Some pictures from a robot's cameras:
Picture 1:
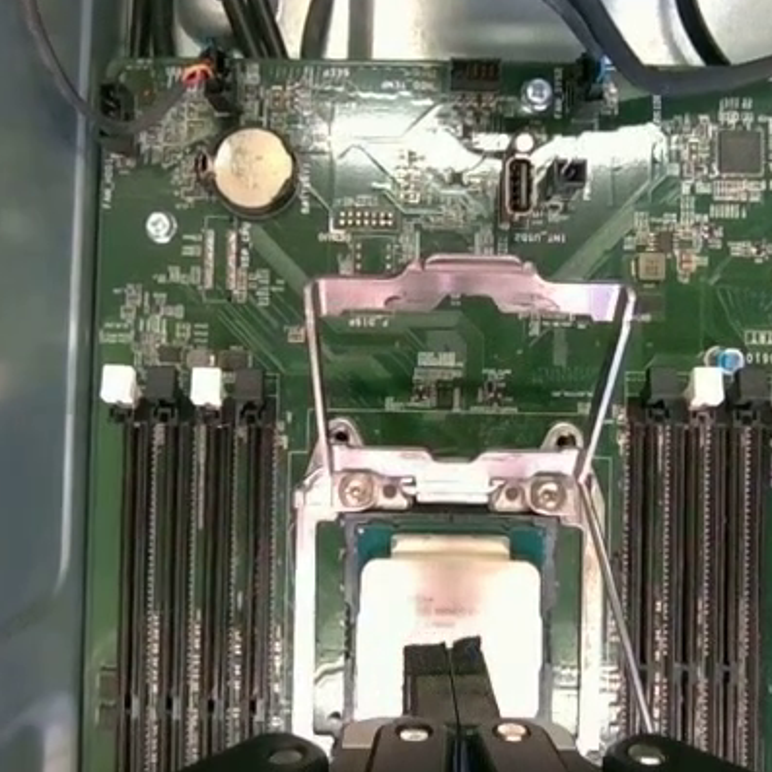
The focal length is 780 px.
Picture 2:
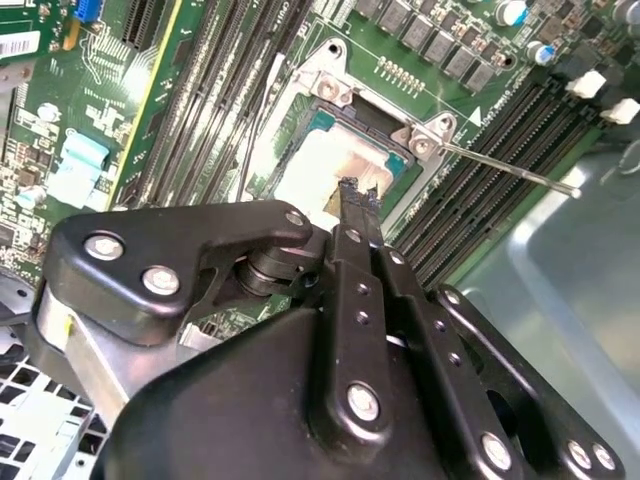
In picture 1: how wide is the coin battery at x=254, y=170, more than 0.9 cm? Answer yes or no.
yes

